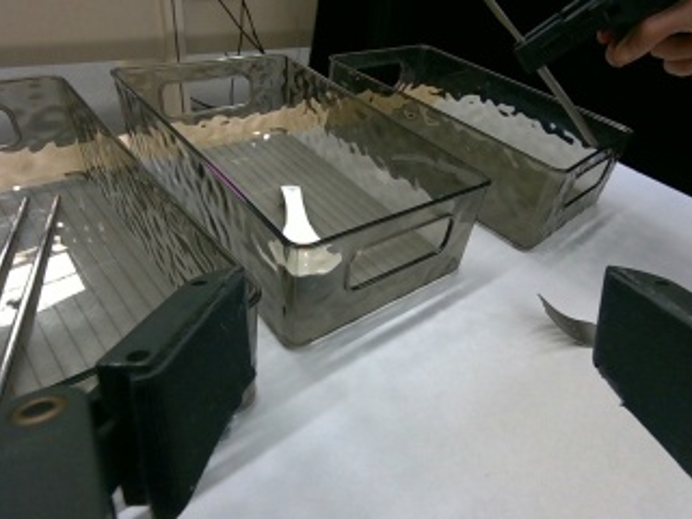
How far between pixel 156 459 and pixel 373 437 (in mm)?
184

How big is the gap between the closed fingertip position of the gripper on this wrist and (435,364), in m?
0.176

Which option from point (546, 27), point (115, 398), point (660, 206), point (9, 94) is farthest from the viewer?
point (660, 206)

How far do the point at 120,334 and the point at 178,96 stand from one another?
0.232 meters

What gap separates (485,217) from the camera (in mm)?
391

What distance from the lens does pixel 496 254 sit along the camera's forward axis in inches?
14.52

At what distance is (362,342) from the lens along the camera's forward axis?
0.283 m

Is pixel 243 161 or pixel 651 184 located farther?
pixel 651 184

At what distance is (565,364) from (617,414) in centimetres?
4.0

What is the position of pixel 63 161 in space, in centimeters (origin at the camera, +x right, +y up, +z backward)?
(-21.1, 7.4, -37.1)

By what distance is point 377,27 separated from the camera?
1.131 meters

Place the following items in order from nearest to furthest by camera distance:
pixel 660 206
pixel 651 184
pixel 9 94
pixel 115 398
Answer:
pixel 115 398 < pixel 9 94 < pixel 660 206 < pixel 651 184

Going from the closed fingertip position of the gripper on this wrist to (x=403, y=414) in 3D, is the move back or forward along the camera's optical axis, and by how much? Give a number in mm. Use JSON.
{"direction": "forward", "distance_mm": 135}

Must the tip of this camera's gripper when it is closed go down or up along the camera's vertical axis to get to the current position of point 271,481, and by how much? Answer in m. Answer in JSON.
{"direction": "down", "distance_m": 0.092}

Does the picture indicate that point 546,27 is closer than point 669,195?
Yes

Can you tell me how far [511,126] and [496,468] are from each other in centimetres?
38.4

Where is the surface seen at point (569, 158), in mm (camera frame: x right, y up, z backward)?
(229, 103, -460)

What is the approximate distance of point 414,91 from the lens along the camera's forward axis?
576 mm

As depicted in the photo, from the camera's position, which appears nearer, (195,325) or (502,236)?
(195,325)

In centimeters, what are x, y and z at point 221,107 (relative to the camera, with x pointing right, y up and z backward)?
(-11.3, 14.0, -44.0)

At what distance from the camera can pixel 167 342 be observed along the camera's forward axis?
70mm

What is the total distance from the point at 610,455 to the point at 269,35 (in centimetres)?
131.9

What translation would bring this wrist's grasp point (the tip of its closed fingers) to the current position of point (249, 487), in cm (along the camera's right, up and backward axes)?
(-6.2, -9.4, -9.9)

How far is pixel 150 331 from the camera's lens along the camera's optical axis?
2.86 inches

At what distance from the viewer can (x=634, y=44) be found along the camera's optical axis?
1.041ft

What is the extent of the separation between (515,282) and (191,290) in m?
0.301

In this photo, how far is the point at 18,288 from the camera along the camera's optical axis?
28.4 cm
